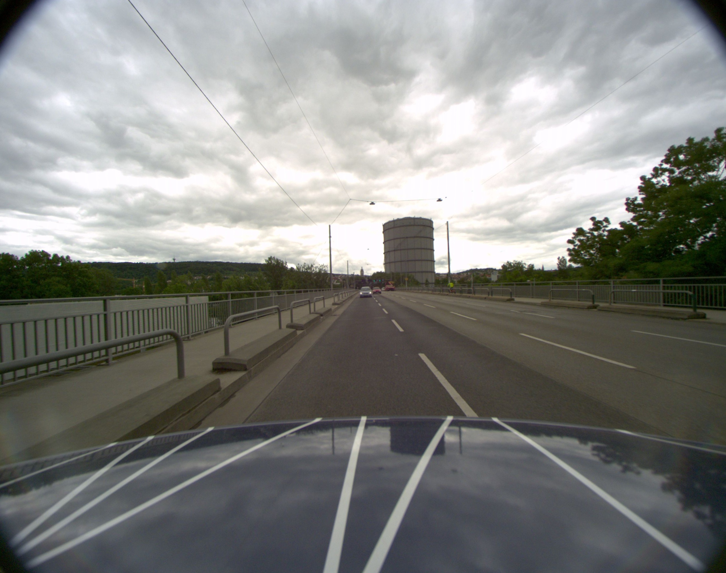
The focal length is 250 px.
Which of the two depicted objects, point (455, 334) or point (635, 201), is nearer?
point (455, 334)

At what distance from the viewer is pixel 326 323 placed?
1179cm

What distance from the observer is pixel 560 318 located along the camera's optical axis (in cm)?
1110

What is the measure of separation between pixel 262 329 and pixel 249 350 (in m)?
4.23

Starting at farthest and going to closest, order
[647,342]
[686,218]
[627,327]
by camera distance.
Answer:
[686,218]
[627,327]
[647,342]

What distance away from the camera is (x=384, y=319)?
42.3ft

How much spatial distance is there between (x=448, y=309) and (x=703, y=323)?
946 cm

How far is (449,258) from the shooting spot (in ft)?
140

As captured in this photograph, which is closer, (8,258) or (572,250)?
(572,250)

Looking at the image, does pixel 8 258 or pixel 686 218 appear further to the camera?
pixel 8 258

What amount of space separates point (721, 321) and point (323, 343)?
524 inches

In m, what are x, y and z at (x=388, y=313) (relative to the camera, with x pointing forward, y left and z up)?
(15.35, -1.42, -1.44)

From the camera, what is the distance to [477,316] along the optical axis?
12.2 m

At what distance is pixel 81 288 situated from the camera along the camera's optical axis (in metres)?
40.7

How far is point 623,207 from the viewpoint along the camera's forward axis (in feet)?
51.3

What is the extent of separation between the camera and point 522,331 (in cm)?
844

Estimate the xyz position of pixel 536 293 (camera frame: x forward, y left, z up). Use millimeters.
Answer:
(20476, -13832, -367)

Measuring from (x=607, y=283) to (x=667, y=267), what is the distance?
419 cm

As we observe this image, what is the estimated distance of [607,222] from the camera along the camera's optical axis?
16094 millimetres

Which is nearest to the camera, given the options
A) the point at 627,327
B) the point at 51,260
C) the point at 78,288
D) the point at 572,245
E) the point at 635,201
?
the point at 627,327

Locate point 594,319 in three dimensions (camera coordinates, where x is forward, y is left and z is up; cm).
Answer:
(1059, -956, -123)

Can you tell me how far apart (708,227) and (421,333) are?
51.1 feet

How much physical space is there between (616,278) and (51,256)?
6429cm
